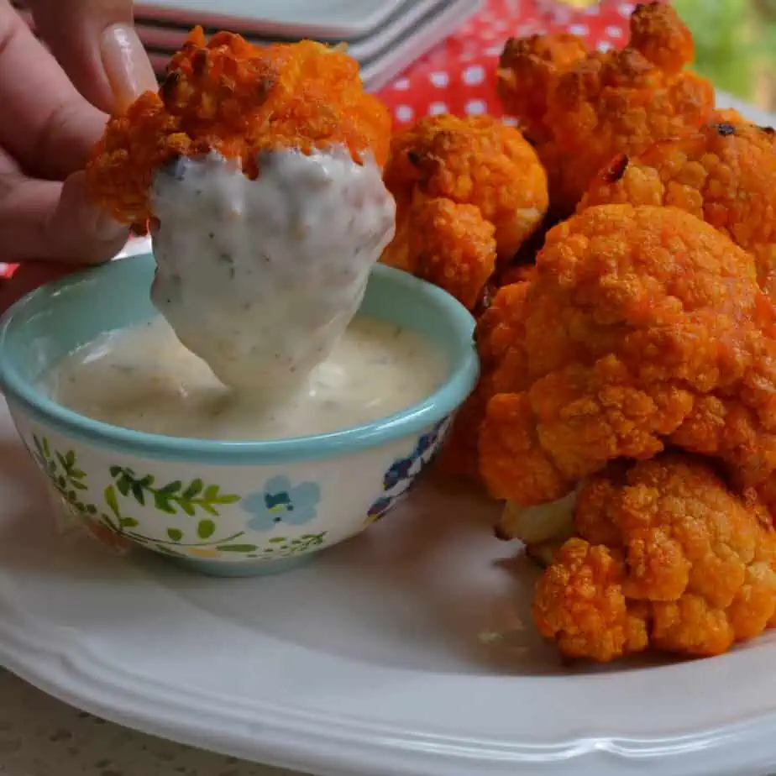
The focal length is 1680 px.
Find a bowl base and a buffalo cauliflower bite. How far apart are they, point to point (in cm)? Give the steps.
Bowl base: pixel (239, 566), depth ≈ 32.8 cm
Buffalo cauliflower bite: pixel (255, 201), depth ≈ 30.1 cm
Offset across the image ≈ 6.9 cm
Depth offset = 32.8 - 30.1 = 2.7 cm
Total distance = √(offset across the image² + depth offset²) = √(6.9² + 2.7²) = 7.4 cm
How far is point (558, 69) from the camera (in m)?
0.40
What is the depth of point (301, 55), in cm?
31.2
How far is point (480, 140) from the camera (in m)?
0.38
